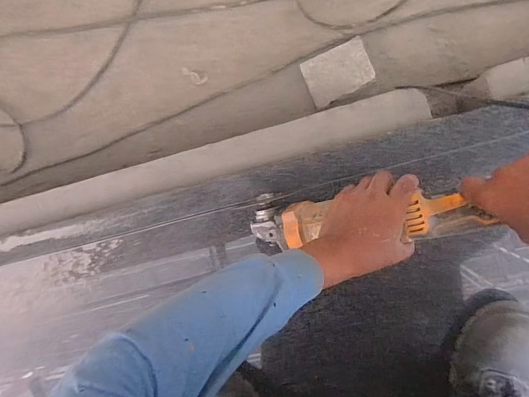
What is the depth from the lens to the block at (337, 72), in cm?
70.4
